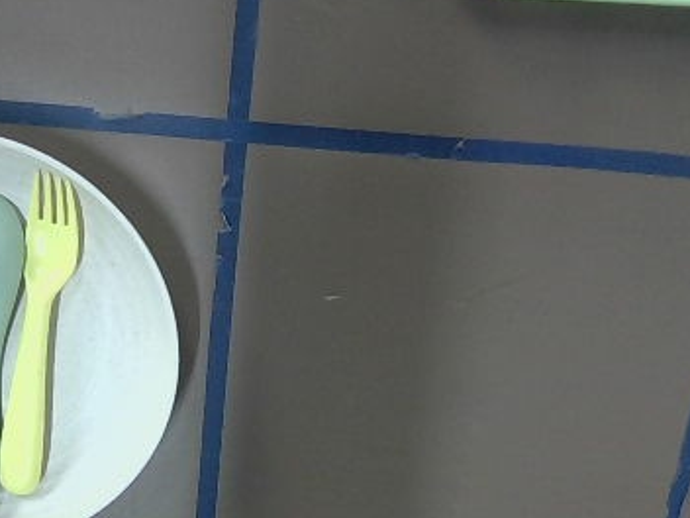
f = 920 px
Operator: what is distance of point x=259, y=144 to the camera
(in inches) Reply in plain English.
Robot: The estimated depth of point x=259, y=144 from the camera is 16.2 inches.
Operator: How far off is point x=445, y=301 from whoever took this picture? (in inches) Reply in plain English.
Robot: The distance between the lens and point x=445, y=301 is 17.2 inches.
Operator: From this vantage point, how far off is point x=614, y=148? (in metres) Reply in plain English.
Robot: Along the camera's viewing axis, point x=614, y=148 is 0.429 metres out.
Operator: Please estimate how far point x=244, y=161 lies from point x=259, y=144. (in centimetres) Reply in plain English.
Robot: From point x=244, y=161 to point x=259, y=144 it is 1.1 centimetres.
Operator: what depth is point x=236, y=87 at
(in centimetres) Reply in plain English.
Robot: Point x=236, y=87 appears at a camera distance of 40.5 centimetres.
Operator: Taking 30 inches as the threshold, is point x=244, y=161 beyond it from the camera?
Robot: no
